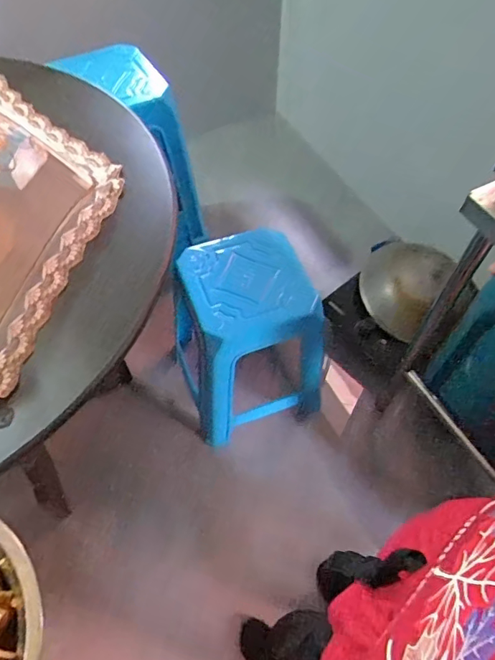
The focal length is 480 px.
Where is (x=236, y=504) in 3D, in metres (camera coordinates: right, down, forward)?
(-0.030, 0.464, 1.283)

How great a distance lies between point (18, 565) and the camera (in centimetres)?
31.8

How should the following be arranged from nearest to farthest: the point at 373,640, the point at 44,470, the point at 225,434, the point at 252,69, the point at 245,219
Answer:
the point at 373,640 → the point at 252,69 → the point at 44,470 → the point at 225,434 → the point at 245,219

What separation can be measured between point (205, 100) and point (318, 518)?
3.740 ft

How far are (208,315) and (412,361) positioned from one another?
1.702 ft

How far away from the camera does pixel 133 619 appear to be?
43.61 inches

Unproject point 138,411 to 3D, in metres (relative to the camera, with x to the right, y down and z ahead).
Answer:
(-0.298, 0.223, 1.326)

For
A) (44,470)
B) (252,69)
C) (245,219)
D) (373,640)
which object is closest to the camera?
(373,640)

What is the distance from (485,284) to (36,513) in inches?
43.46

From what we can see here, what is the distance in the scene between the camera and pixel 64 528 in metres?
1.137

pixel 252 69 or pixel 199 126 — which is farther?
pixel 199 126

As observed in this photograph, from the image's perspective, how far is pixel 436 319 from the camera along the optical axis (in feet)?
3.477

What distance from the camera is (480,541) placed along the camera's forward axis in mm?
338

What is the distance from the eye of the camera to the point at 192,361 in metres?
1.293

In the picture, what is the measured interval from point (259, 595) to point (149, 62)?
132.0 centimetres

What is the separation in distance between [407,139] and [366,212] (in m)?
0.532

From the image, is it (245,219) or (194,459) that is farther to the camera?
(245,219)

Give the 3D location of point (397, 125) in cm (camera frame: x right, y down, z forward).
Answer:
(31.7, -43.4, 102.4)

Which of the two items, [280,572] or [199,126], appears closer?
[280,572]

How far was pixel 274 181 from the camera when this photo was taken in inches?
59.44

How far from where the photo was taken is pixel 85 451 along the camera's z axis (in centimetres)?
121.2

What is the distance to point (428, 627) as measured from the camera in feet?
1.027

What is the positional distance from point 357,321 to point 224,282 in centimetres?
58.0
